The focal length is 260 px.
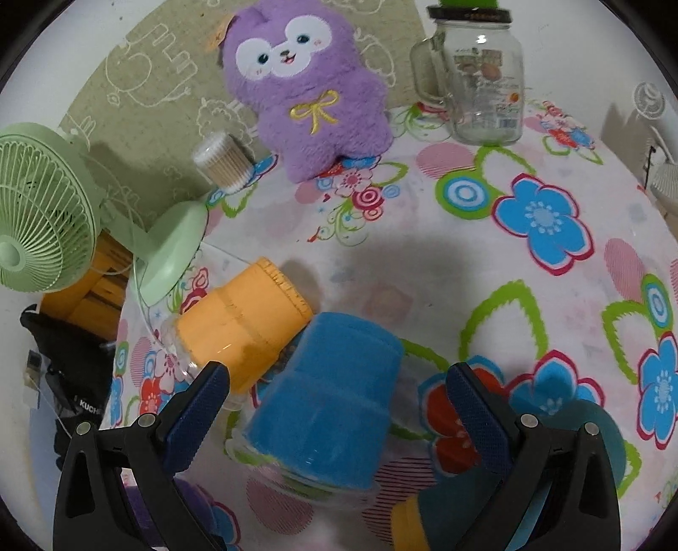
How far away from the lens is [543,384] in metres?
0.107

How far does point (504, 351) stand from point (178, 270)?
33.1cm

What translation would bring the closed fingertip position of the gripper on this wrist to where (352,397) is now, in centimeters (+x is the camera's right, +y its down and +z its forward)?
(0.5, 0.9, -2.4)

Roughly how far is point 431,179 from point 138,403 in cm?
38.7

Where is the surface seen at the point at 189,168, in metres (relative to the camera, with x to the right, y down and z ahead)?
(-0.218, -0.179, 0.311)

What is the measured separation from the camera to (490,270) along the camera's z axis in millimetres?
150

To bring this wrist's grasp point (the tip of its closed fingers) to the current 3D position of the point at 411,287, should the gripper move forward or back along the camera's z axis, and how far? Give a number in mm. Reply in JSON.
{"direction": "forward", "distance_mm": 37}

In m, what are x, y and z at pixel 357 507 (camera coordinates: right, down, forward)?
(0.012, 0.129, 0.114)

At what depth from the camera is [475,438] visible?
7.5 cm

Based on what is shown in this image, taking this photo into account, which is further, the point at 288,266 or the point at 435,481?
the point at 288,266

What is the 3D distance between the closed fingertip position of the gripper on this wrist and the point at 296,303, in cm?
4.6

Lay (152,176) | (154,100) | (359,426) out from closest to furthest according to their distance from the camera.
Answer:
(359,426) < (154,100) < (152,176)

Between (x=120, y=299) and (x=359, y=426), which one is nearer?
(x=359, y=426)

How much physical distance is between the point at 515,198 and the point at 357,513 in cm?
24.8

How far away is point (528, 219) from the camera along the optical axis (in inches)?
5.96

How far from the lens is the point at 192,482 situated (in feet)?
0.509

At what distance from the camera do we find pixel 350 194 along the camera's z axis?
225 mm

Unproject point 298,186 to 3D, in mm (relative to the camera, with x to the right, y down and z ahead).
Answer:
(-41, -110, 261)

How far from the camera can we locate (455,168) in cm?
19.6

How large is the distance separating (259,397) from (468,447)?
0.462ft

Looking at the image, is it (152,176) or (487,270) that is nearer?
(487,270)

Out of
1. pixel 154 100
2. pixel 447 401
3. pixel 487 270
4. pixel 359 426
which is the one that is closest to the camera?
pixel 359 426

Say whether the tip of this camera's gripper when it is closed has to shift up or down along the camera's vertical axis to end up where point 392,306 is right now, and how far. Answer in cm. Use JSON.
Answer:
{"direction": "up", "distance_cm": 2.6}

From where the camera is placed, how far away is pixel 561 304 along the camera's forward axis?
12.0cm

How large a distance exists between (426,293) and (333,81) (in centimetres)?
19.1

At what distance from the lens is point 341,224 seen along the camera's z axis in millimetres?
212

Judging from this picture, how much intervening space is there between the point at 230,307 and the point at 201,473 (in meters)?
0.154
